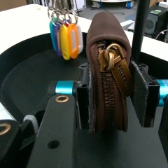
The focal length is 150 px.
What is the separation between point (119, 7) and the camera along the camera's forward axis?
254.7cm

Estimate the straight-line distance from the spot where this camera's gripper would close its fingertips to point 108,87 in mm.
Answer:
11

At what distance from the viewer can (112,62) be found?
9.5cm

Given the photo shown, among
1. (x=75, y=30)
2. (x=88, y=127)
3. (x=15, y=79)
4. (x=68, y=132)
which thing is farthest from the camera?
(x=15, y=79)

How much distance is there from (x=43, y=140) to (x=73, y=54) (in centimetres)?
15.7

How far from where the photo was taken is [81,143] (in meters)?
0.14

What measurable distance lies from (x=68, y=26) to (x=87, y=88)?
0.406ft

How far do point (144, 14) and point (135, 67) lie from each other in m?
0.08

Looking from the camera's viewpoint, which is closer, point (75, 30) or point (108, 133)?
point (108, 133)

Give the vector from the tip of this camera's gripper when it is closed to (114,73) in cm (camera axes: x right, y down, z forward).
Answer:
(-0.1, -1.4, -1.2)

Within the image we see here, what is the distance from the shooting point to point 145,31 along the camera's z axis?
1.31m

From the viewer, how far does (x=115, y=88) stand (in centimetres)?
10.1

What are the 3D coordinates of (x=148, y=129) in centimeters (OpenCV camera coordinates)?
(6.2, 4.4, 14.0)

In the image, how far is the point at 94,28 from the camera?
11.1 centimetres

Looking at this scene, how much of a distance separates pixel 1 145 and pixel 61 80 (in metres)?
0.16

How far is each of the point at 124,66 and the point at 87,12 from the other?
2.54m

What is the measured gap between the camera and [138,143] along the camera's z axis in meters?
0.13

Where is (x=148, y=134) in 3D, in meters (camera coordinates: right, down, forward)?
(0.060, 0.047, 0.136)

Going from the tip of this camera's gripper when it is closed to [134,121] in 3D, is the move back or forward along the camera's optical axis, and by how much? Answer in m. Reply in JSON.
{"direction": "forward", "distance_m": 0.038}

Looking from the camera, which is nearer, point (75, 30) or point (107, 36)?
point (107, 36)

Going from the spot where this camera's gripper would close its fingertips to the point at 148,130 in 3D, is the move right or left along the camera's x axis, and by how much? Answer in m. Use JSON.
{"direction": "right", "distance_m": 0.041}

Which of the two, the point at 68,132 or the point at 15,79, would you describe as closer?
the point at 68,132

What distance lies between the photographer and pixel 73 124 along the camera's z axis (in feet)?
0.19

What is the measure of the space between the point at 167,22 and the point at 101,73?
153.7cm

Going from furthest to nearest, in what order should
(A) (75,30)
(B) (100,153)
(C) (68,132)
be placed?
1. (A) (75,30)
2. (B) (100,153)
3. (C) (68,132)

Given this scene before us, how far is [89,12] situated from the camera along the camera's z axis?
7.832 ft

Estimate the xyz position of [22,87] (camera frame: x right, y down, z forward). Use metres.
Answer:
(-0.077, 0.004, 0.202)
